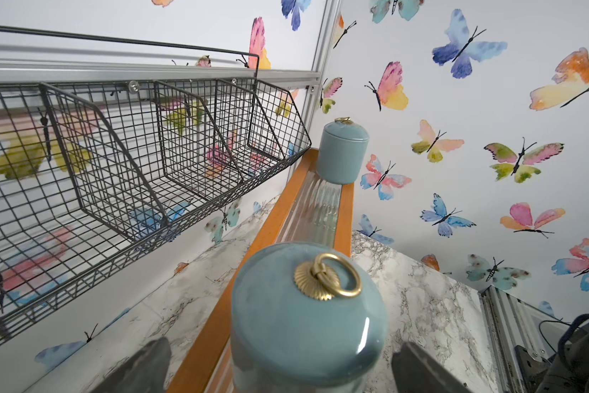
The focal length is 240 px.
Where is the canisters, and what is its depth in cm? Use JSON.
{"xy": [307, 330], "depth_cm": 10.0}
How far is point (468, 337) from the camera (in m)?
0.589
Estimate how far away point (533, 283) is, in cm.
69.7
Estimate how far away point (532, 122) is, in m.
0.564
